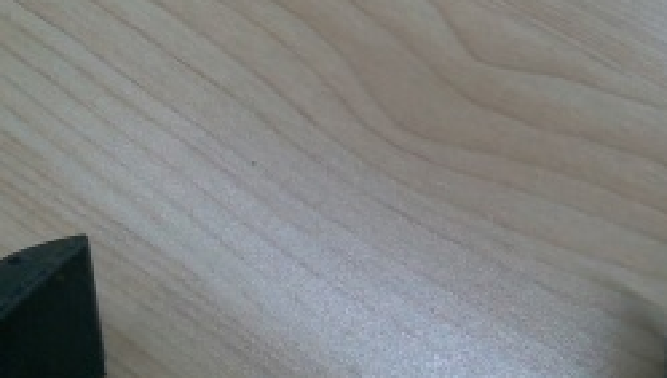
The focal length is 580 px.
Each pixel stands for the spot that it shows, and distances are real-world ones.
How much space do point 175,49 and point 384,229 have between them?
0.061m

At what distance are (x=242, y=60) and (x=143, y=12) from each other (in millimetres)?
28

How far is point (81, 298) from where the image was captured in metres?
0.077

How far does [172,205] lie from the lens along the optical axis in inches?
4.30

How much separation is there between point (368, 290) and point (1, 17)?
104 mm

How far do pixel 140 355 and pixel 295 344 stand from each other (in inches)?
1.02

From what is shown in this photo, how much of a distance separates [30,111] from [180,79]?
31 millimetres

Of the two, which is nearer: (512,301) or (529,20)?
(512,301)

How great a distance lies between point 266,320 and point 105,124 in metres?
0.053

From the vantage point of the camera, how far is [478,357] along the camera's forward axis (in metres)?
0.096

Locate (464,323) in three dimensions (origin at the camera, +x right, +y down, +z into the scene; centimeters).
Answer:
(2.2, 2.3, 9.9)

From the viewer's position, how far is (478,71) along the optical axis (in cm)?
12.6

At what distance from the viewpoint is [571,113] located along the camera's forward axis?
0.120 metres

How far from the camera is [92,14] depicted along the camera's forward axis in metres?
0.134

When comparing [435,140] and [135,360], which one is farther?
[435,140]

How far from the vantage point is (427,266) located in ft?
0.340

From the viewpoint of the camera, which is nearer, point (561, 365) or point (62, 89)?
point (561, 365)

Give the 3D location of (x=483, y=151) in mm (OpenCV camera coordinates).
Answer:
(30, -7, 116)

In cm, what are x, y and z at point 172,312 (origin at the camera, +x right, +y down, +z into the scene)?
(-2.8, 2.1, 9.9)

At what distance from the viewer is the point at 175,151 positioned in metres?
0.115

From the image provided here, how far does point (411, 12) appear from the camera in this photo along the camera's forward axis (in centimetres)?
13.4
